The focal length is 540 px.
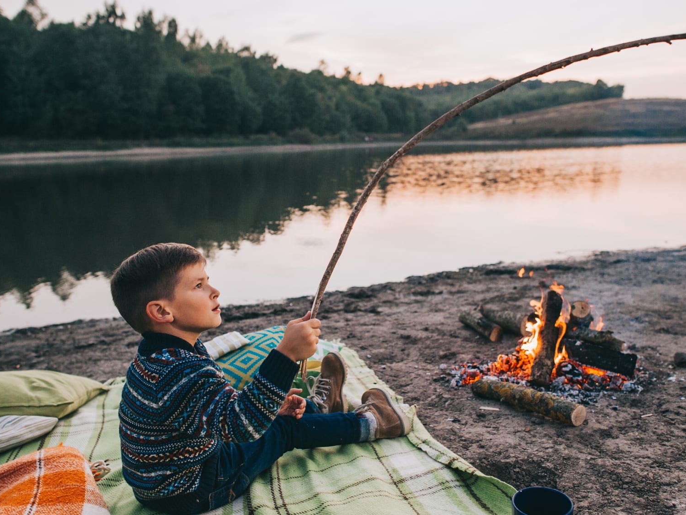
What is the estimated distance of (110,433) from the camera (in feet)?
12.7

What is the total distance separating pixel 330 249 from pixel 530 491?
937cm

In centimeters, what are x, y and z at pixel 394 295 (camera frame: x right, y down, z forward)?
(75, 55, 783)

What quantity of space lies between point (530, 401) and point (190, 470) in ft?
8.11

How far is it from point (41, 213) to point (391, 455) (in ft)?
54.9

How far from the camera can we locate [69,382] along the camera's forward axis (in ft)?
14.1

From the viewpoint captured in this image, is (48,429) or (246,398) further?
(48,429)

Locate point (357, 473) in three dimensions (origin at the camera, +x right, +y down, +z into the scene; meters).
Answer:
(0.08, 1.24, 3.13)

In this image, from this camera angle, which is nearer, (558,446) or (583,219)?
(558,446)

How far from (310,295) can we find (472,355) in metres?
3.72

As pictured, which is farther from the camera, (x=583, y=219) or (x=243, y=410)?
(x=583, y=219)

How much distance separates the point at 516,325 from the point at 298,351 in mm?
3425

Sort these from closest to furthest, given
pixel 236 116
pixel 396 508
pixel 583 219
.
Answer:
pixel 396 508, pixel 583 219, pixel 236 116

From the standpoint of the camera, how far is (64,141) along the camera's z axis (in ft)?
156

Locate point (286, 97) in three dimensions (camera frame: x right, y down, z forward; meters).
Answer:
(-8.19, -23.31, 79.57)

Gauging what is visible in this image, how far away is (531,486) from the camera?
2.91 metres

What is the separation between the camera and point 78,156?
146 ft

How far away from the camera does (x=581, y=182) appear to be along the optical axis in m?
24.0

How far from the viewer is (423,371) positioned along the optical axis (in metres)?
4.86

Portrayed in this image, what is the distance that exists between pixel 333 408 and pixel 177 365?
1.66 metres

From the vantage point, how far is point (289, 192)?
22268 mm

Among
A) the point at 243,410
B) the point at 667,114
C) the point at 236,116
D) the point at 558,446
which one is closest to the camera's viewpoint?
the point at 243,410

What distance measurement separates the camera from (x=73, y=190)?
2268 centimetres
